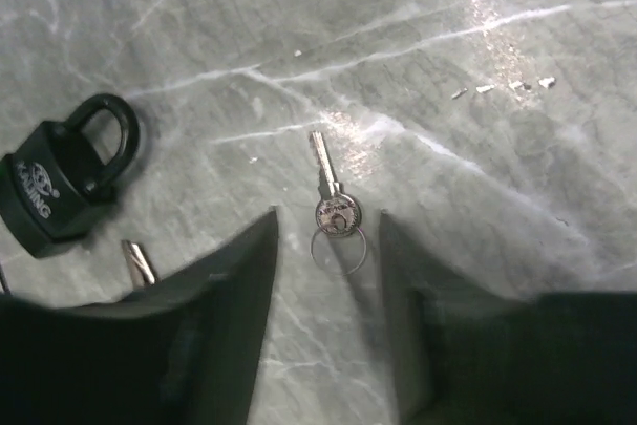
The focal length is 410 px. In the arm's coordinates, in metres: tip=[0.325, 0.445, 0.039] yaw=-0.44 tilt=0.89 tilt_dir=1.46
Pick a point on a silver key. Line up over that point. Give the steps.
Silver key: pixel (327, 168)
Going straight down, the gripper lands at: (346, 214)
Gap right in the image ≈ -0.008 m
Gap up in the image ≈ 0.019 m
Image right, in the arm's axes = (cos(yaw), sin(yaw)) = (cos(-0.44), sin(-0.44)) = (0.905, -0.426)
Image up, in the arm's axes = (-sin(yaw), cos(yaw)) = (0.426, 0.905)
Move = gap right * image right + gap up * image up = -0.008 * (0.905, -0.426) + 0.019 * (0.426, 0.905) = (0.001, 0.021) m
Target = tip + move = (0.325, 0.445) + (0.001, 0.021) = (0.326, 0.466) m
Distance to move = sqrt(0.001^2 + 0.021^2) = 0.021 m
Already lined up (within 0.02 m)? 0.021 >= 0.02, so no
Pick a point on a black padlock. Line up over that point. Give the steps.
Black padlock: pixel (56, 183)
Going straight down, the gripper lands at: (346, 214)
Gap right in the image ≈ -0.138 m
Gap up in the image ≈ 0.011 m
Image right, in the arm's axes = (cos(yaw), sin(yaw)) = (cos(-0.44), sin(-0.44)) = (0.905, -0.426)
Image up, in the arm's axes = (-sin(yaw), cos(yaw)) = (0.426, 0.905)
Move = gap right * image right + gap up * image up = -0.138 * (0.905, -0.426) + 0.011 * (0.426, 0.905) = (-0.120, 0.069) m
Target = tip + move = (0.325, 0.445) + (-0.120, 0.069) = (0.205, 0.514) m
Distance to move = sqrt((-0.120)^2 + 0.069^2) = 0.138 m
Already lined up (within 0.02 m)? 0.138 >= 0.02, so no
